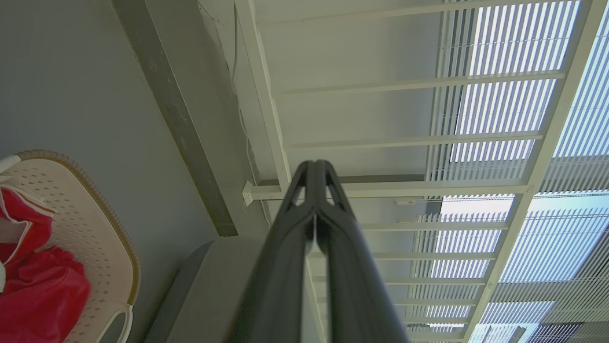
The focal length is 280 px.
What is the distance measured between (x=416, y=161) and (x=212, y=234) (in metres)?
0.785

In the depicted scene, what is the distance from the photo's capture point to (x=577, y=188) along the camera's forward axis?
3.639ft

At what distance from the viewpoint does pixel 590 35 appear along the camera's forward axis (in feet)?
1.984

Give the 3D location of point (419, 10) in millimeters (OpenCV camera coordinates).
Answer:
(275, -386, 648)

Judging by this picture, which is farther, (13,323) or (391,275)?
(391,275)

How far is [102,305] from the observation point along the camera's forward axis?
433 mm

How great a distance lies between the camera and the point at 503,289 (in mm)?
1492

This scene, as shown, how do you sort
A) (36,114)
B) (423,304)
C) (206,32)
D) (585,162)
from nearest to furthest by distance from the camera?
(36,114) < (206,32) < (585,162) < (423,304)

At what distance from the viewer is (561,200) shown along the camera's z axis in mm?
1135

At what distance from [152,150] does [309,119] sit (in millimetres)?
547

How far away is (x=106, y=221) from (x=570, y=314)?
2277 mm

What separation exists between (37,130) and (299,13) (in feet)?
2.343

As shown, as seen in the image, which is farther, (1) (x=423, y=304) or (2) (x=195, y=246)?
(1) (x=423, y=304)

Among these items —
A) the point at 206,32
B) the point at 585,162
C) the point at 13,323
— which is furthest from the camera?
the point at 585,162

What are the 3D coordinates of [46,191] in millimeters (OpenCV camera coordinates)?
(-354, 28, 376)

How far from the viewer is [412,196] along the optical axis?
3.545 ft

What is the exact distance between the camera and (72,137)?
48.1 centimetres

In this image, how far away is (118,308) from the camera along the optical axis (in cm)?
43.0

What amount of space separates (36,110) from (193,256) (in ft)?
1.581

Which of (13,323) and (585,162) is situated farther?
(585,162)

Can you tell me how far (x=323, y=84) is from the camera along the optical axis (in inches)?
39.52

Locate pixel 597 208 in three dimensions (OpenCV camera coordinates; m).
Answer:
(1.229, 0.161, 1.141)

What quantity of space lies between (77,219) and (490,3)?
1.031 meters
